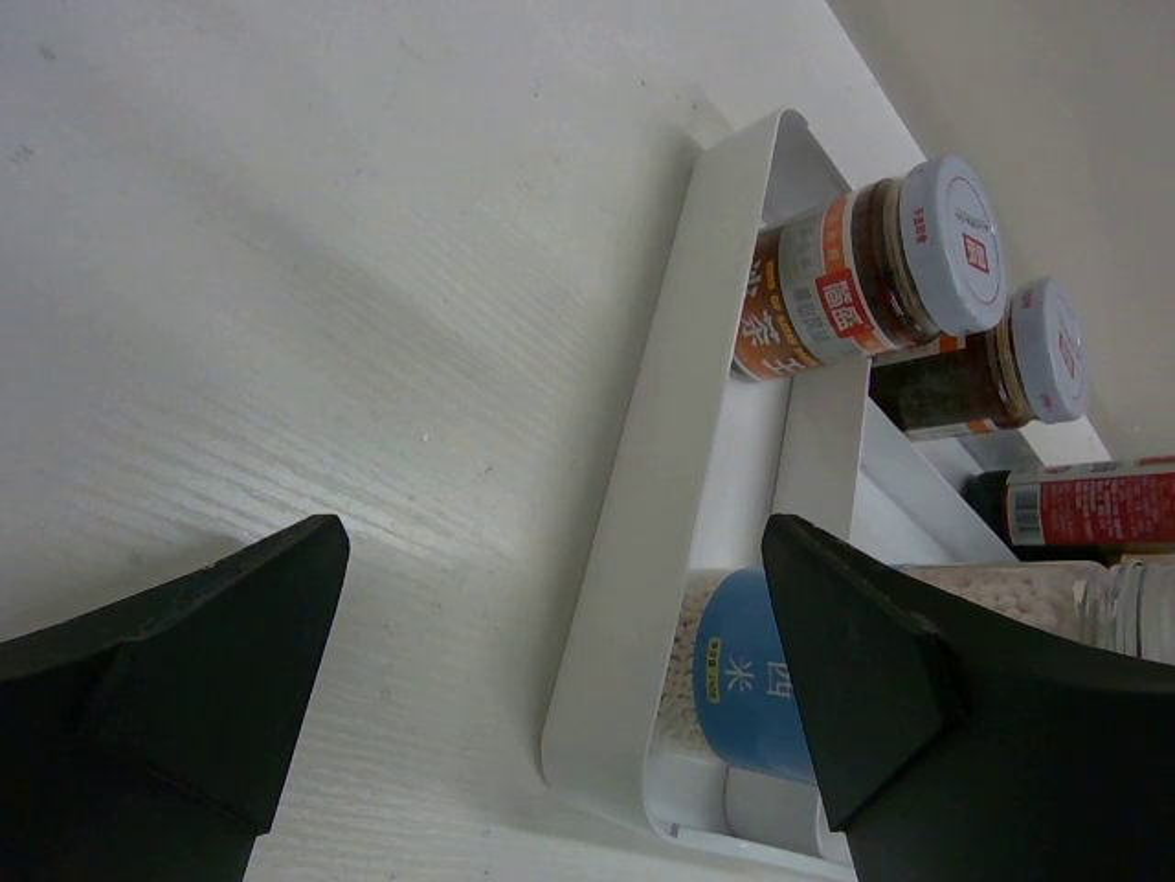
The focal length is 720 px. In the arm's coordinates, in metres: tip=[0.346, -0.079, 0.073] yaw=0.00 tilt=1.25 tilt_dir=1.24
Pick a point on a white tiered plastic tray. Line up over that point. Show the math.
White tiered plastic tray: pixel (683, 486)
Spot straight below the gripper: (403, 552)
Gap right in the picture ≈ 0.071 m
Gap up in the picture ≈ 0.022 m
Picture right, in the arm's axes = (cos(yaw), sin(yaw)) = (cos(0.00), sin(0.00)) = (1.000, 0.000)
Picture up, in the arm's axes = (-sin(yaw), cos(yaw)) = (0.000, 1.000)
Move = gap right * picture right + gap up * picture up = 0.071 * (1.000, 0.000) + 0.022 * (0.000, 1.000) = (0.071, 0.022) m
New position = tip + move = (0.346, -0.079) + (0.071, 0.022) = (0.417, -0.057) m
Distance to move = sqrt(0.071^2 + 0.022^2) = 0.074 m
Lined up already (within 0.02 m)? 0.074 >= 0.02, so no
